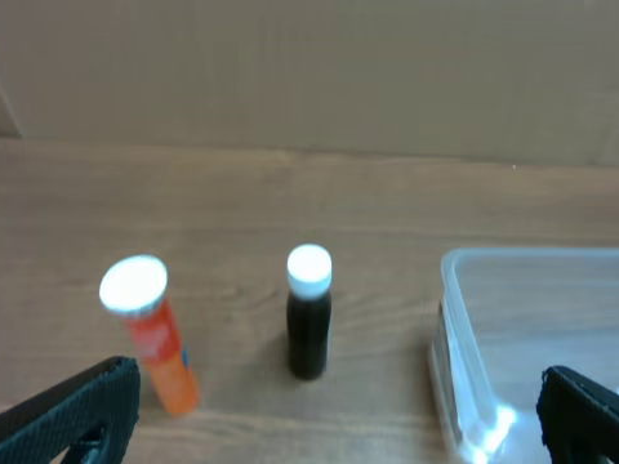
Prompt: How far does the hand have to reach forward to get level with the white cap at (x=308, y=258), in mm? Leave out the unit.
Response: 171

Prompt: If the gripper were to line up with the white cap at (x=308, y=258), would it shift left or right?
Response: left

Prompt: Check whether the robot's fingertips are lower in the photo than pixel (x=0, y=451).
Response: no

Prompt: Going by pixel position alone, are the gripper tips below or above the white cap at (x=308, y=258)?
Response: below

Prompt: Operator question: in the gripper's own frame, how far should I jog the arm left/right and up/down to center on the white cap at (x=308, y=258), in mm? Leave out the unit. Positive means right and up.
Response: [-20, -65]

